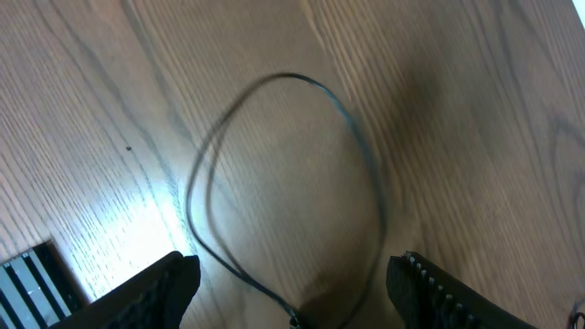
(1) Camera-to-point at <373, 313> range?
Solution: 37.7 cm.
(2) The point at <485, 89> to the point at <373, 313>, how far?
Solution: 33.0 cm.
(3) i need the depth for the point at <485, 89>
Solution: 39.3 cm.
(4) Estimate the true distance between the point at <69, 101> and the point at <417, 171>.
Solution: 42.6 cm.
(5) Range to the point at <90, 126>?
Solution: 33.8 cm.
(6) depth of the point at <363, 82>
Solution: 37.3 cm.
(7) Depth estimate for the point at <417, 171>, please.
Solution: 38.2 cm.
